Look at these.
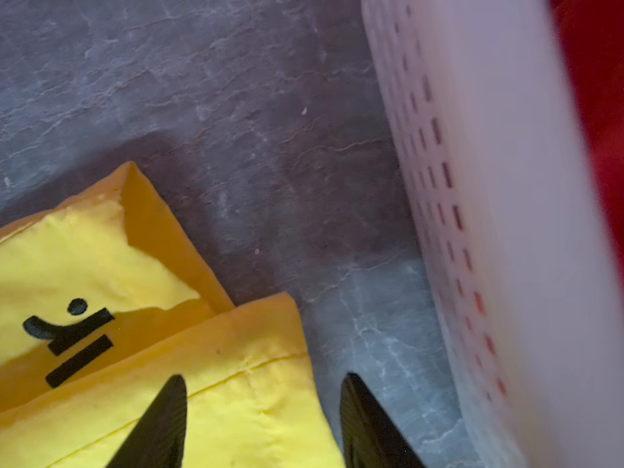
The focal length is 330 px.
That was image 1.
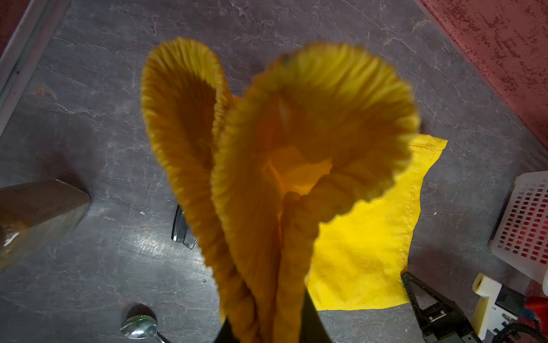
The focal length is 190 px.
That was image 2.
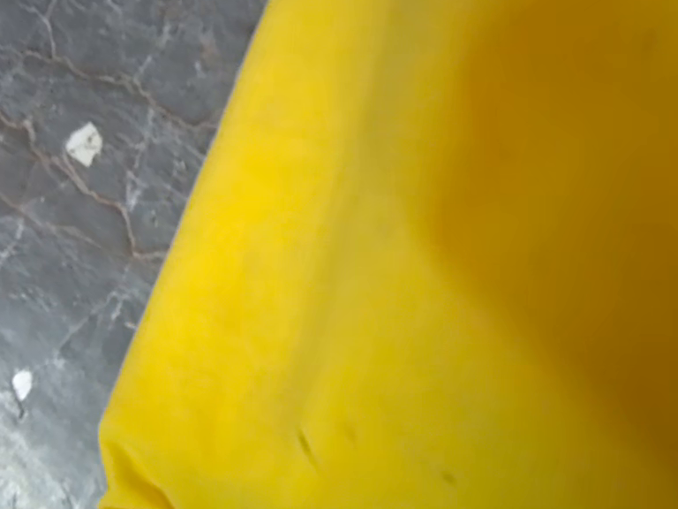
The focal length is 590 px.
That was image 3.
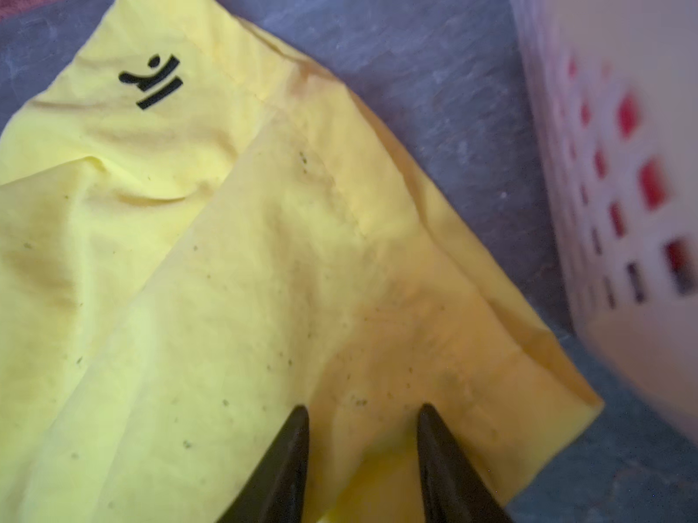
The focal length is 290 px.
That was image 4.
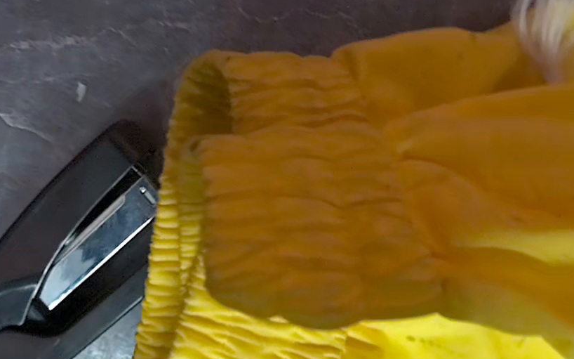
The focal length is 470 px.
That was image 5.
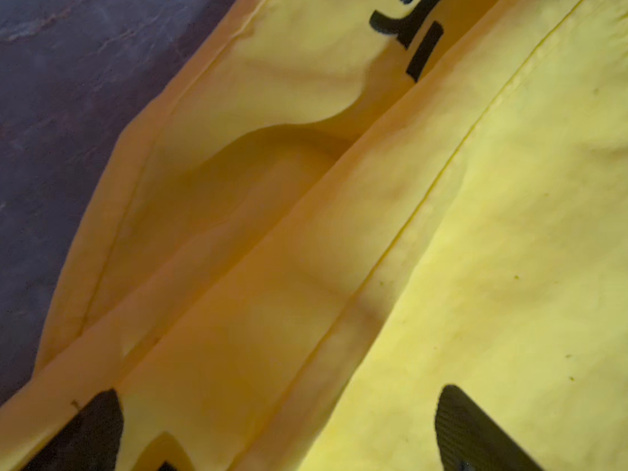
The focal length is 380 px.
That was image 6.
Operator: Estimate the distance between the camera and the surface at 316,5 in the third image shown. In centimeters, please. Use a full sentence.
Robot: The distance from the camera to the surface at 316,5 in the third image shown is 11.1 cm.
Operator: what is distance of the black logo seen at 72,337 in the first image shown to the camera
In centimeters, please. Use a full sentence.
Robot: In camera coordinates, the black logo seen at 72,337 in the first image shown has a depth of 11.7 cm.
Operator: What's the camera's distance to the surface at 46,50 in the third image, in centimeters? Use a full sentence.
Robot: The surface at 46,50 in the third image lies at roughly 10.7 cm from the camera.
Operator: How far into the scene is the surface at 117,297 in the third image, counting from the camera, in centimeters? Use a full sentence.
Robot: Seen from the camera, the surface at 117,297 in the third image lies at a depth of 10.2 cm.
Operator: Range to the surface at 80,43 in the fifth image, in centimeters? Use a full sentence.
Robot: Seen from the camera, the surface at 80,43 in the fifth image lies at a depth of 16.3 cm.
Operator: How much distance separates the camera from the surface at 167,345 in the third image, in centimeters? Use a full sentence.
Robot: From the look of it, the surface at 167,345 in the third image is 10.2 cm from the camera.
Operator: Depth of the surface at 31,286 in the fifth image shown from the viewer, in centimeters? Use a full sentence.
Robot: Measured from the camera, the surface at 31,286 in the fifth image shown is 15.9 cm away.
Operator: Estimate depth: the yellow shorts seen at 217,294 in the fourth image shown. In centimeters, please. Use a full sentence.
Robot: The distance from the camera to the yellow shorts seen at 217,294 in the fourth image shown is 10.5 cm.
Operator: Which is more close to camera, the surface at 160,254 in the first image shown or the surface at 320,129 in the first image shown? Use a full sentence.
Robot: Of the surface at 160,254 in the first image shown and the surface at 320,129 in the first image shown, the shallower in depth is the surface at 160,254 in the first image shown.
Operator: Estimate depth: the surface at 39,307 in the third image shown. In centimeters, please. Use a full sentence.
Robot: From where the picture was taken, the surface at 39,307 in the third image shown is about 10.1 cm away.
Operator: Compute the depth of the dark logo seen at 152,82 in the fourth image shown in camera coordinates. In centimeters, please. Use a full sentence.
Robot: The dark logo seen at 152,82 in the fourth image shown has a depth from the camera of 15.5 cm.
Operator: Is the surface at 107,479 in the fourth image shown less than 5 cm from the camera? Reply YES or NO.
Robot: NO
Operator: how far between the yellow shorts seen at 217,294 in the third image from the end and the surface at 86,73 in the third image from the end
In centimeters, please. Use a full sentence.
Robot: A string stretched from the yellow shorts seen at 217,294 in the third image from the end to the surface at 86,73 in the third image from the end would measure 16.1 cm.
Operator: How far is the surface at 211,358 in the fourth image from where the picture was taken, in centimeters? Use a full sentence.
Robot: The z-distance from the camera to the surface at 211,358 in the fourth image is 10.1 cm.
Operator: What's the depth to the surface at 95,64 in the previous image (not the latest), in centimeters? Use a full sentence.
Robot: The range from the camera to the surface at 95,64 in the previous image (not the latest) is 16.4 cm.
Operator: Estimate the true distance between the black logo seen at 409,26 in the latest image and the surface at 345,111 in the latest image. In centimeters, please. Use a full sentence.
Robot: Going straight from the black logo seen at 409,26 in the latest image to the surface at 345,111 in the latest image covers 3.7 cm.
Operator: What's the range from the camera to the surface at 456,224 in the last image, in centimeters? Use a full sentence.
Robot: Relative to the camera, the surface at 456,224 in the last image sits at a depth of 14.4 cm.
